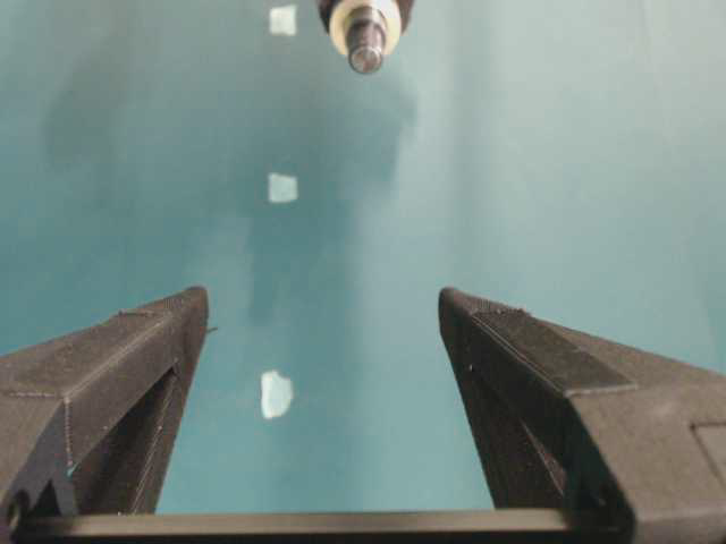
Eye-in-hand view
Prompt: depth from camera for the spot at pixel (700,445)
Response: about 0.072 m

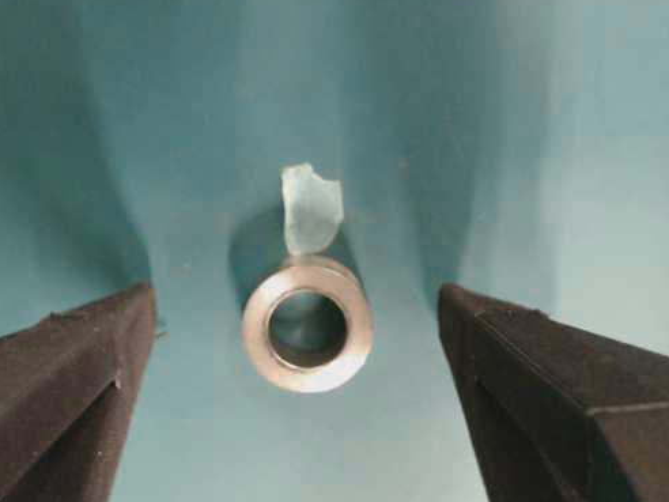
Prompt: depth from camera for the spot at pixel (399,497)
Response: about 0.165 m

